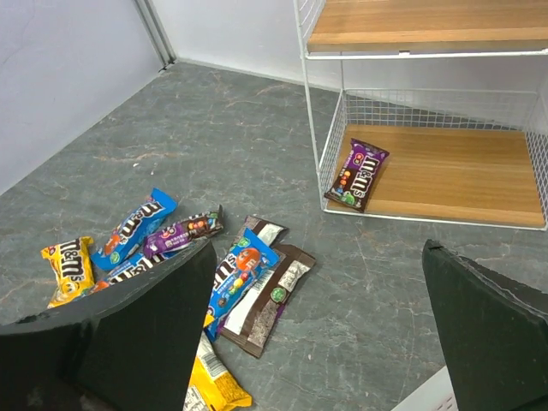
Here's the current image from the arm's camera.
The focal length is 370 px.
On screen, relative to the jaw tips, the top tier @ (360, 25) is higher.
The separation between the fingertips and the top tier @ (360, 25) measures 30 centimeters.
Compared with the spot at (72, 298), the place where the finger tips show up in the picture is higher.
